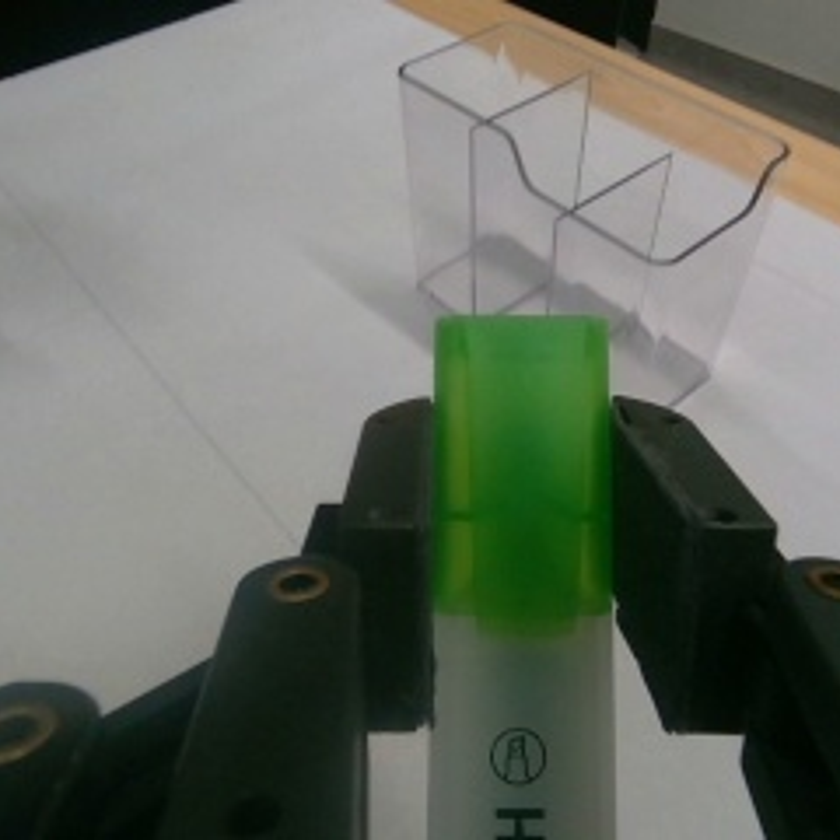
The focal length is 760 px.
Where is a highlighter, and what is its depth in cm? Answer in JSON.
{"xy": [523, 628], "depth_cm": 8.0}
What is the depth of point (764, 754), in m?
0.070
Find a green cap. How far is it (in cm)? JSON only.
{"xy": [519, 365], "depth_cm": 8.6}
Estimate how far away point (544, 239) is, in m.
0.255
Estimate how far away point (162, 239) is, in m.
0.379
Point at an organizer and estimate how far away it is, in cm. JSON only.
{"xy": [572, 232], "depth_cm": 24.1}
